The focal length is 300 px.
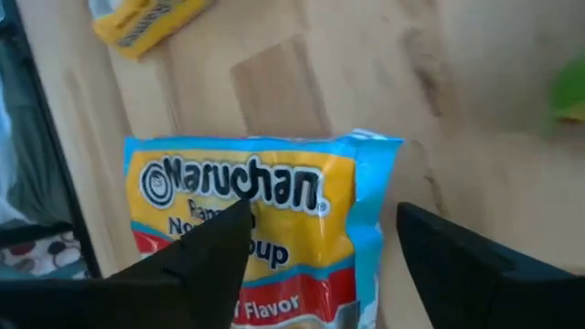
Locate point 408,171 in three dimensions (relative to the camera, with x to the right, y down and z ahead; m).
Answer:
(0.041, 0.002, 0.110)

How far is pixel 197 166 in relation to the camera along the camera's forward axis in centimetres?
12.4

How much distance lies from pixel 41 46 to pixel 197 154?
20.1cm

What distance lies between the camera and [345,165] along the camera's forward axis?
0.094m

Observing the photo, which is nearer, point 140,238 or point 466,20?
point 466,20

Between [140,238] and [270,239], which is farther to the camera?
[140,238]

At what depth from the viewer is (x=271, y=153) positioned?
104 mm

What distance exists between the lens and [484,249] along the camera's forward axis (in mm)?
69

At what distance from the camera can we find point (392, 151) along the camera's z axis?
0.099m

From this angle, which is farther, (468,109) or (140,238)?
(140,238)

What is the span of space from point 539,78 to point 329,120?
6.9 cm

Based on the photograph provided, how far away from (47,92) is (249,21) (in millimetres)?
202

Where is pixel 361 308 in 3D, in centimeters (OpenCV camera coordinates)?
(2.3, 5.1, 10.5)

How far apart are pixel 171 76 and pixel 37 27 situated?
150mm

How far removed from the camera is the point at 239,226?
0.089 metres

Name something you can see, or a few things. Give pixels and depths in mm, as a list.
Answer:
- blue-edged yellow packet [260,224]: 108 mm

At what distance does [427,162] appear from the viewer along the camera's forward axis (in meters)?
0.106

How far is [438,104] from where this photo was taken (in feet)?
0.332
